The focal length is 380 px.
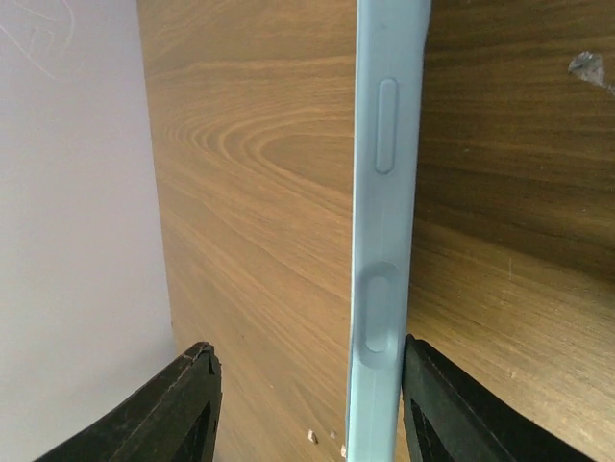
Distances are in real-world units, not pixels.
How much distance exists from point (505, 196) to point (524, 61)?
0.036m

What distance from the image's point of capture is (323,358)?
0.207 m

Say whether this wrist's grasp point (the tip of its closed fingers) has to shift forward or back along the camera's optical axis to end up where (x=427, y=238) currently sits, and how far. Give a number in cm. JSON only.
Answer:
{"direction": "forward", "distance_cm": 4.0}

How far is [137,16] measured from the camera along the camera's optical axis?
462 mm

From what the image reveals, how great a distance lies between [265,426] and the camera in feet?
0.973

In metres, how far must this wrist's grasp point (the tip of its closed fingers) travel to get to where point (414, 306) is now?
0.064

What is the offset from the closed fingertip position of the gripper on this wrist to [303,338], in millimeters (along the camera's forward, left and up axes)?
(127, 4, -30)

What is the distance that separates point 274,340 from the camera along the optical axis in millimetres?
257

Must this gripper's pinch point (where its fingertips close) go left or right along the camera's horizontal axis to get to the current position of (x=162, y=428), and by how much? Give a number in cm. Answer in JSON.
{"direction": "left", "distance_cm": 2.6}

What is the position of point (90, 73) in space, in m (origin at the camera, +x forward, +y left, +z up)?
(0.450, 0.264, 0.192)

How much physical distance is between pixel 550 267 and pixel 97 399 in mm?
647

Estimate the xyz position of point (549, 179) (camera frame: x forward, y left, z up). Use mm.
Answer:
(98, -63, 14)

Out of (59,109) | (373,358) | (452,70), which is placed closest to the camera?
(373,358)

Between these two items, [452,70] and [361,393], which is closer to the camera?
[361,393]

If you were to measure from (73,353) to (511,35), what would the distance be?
2.016 feet

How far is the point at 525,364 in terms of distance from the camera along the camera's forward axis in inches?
4.41

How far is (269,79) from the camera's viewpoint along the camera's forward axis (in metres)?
0.207

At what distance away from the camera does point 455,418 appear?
65mm

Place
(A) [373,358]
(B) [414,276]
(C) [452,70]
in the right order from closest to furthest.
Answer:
(A) [373,358]
(C) [452,70]
(B) [414,276]

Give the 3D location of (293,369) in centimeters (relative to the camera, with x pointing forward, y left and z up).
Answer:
(23.9, 1.0, -8.7)

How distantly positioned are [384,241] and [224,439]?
1.316ft

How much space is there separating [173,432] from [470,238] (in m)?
0.099

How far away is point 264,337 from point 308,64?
0.182 metres

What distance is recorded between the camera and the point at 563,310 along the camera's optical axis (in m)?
0.101

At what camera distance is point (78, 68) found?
44.1cm

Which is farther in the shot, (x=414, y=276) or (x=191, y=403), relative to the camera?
(x=414, y=276)

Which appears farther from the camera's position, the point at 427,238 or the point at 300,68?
the point at 300,68
